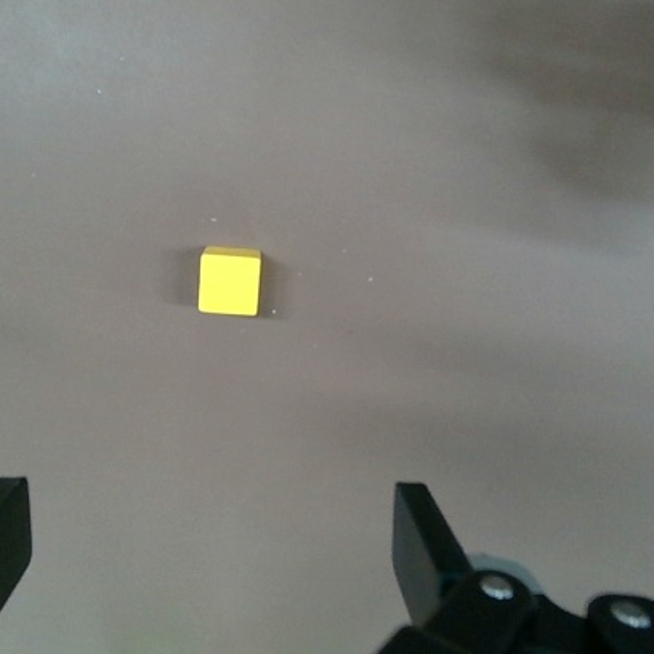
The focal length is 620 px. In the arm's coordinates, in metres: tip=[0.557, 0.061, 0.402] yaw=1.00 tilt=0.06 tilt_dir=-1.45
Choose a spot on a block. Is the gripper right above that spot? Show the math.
Block: at (230, 281)
Going straight down, the gripper lands at: (263, 267)
Gap right in the image ≈ -0.027 m
Gap up in the image ≈ -0.004 m
Image right, in the arm's axes = (cos(yaw), sin(yaw)) = (cos(1.00), sin(1.00)) = (0.540, 0.841)
Image up, in the arm's axes = (-sin(yaw), cos(yaw)) = (-0.841, 0.540)
Move = gap right × image right + gap up × image up = -0.027 × (0.540, 0.841) + (-0.004) × (-0.841, 0.540) = (-0.011, -0.025) m
New position = tip + move = (0.557, 0.061) + (-0.011, -0.025) = (0.546, 0.036) m
Distance to move = √((-0.011)² + (-0.025)²) = 0.027 m
Lined up (within 0.02 m)? 0.027 ≥ 0.02, so no
